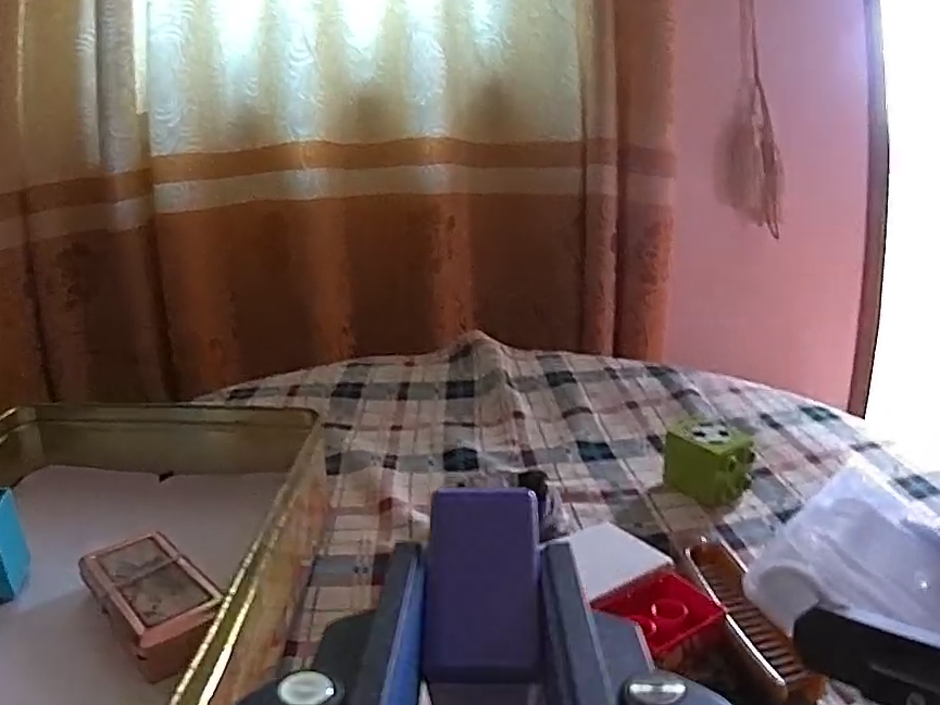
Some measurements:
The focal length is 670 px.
Assuming identical actual sizes, which would cover fewer pixels: the green cube at (707, 458) or the purple block at (485, 611)? The green cube
If this picture were rotated 180 degrees, would the green cube at (707, 458) end up to the left or right of the purple block at (485, 611)? Left
If you extend the line from the green cube at (707, 458) through the purple block at (485, 611) beyond the purple block at (485, 611), does it keep heading left or right horizontally? Left
